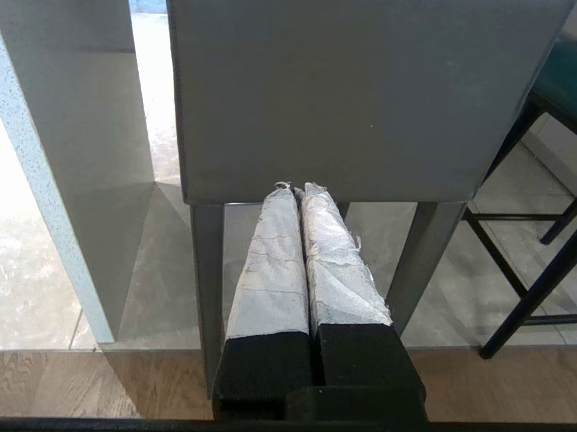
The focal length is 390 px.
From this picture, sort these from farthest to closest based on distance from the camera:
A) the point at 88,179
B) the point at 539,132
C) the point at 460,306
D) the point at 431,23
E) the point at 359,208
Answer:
the point at 539,132, the point at 359,208, the point at 460,306, the point at 88,179, the point at 431,23

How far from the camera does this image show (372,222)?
124.0cm

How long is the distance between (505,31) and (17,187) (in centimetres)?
131.7

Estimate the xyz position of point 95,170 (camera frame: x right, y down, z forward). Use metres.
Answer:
(-0.356, -0.084, 0.699)

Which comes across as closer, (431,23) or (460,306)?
(431,23)

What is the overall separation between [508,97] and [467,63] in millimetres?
72

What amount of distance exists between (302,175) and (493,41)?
0.224 meters

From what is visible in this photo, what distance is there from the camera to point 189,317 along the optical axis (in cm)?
92.3

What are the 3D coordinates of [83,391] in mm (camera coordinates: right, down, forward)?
(-417, 357, 762)

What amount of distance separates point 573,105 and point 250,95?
2.074 ft

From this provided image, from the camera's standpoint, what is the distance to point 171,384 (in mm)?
801

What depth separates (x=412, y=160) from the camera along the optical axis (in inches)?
18.34

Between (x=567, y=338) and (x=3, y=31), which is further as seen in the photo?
(x=567, y=338)

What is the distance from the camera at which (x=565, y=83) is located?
2.398 feet

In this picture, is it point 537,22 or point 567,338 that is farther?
point 567,338

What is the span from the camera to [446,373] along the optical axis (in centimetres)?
90.7

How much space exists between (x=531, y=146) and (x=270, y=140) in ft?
5.219

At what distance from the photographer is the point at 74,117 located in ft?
1.966

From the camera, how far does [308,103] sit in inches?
15.44

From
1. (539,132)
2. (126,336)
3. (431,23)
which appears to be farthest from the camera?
(539,132)

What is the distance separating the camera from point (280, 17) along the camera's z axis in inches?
13.15

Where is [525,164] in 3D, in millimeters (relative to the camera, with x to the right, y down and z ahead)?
(919, -203, 1591)

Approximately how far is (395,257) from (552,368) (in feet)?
1.440
